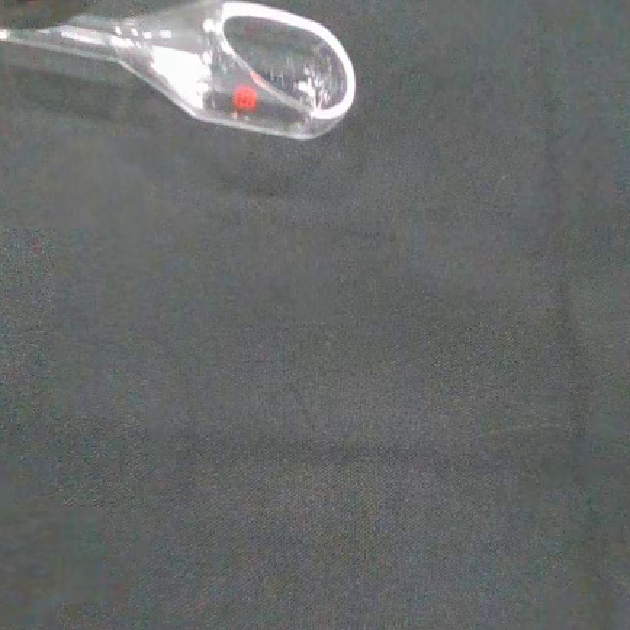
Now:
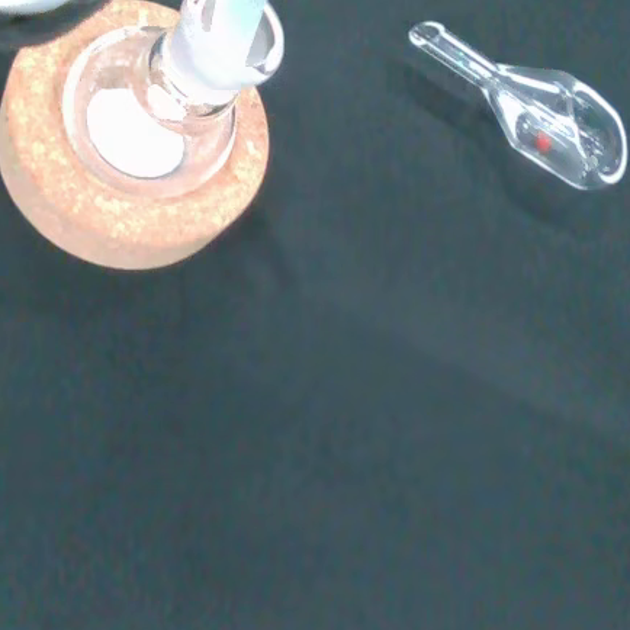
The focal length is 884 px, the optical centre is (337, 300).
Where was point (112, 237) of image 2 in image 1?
out of view
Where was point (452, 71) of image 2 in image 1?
[87, 53]
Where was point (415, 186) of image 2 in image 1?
[63, 212]
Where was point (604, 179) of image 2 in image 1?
[326, 114]
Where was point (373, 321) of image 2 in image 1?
[29, 408]
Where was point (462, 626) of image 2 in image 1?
out of view
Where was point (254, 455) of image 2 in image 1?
out of view
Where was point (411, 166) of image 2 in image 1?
[50, 188]
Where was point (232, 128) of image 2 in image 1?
out of view
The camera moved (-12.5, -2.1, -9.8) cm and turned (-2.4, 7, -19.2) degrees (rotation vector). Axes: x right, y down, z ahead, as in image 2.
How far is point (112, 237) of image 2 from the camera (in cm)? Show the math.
In image 1: out of view, so can't triangulate
Depth ~ 25.9 cm
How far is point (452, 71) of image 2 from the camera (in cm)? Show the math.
In image 1: (87, 53)
Lens distortion: small
Corrected for the turn = (87, 53) rotated by (2.4, -7, 19.2) degrees = (72, -88)
Shift in x = 72 - 452 = -380 px
Pixels from centre = 72 - 337 = -265 px
Depth = (focal length * move right - pixels from centre * move ahead) / shift = (884 * (-12.5) - (-265) * (-9.8)) / (-380) = (-11050 - 2597) / (-380) = -13647 / (-380) = 35.9 cm
